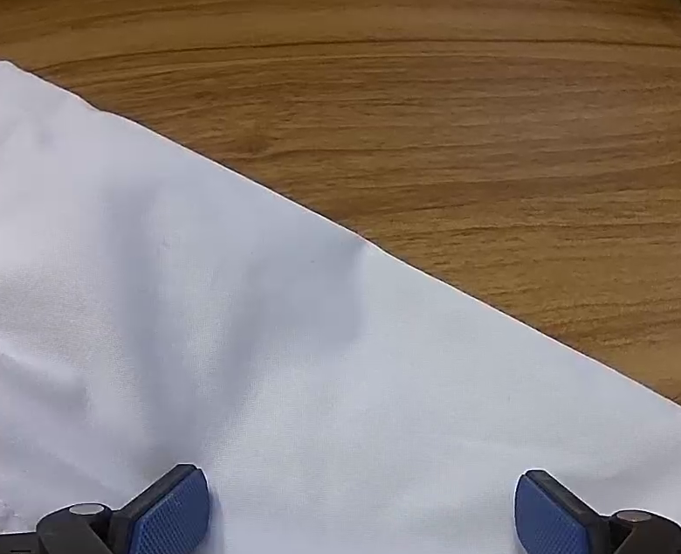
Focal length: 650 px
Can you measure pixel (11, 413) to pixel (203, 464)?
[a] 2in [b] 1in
[a]
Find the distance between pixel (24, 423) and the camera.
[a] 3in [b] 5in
[b]
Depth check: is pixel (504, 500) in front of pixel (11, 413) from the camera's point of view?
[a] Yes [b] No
[b]
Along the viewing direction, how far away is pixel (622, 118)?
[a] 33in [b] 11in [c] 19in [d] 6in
[b]
